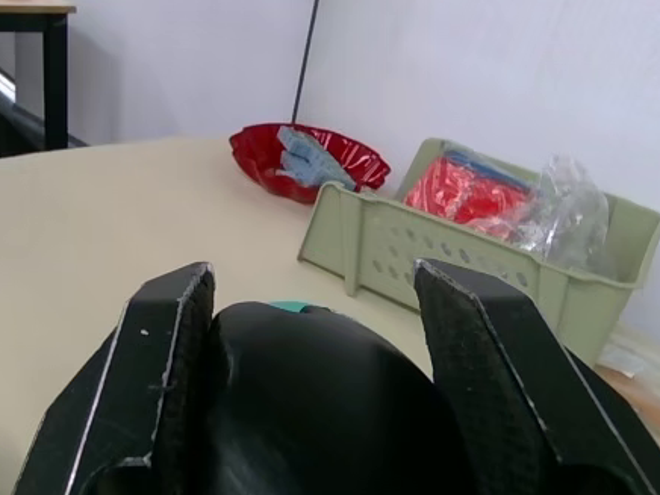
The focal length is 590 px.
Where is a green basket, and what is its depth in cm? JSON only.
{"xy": [368, 239], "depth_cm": 58.9}
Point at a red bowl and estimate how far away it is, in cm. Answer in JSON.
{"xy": [258, 149], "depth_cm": 86.7}
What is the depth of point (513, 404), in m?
0.06
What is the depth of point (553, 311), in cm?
49.7
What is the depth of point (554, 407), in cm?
6.0
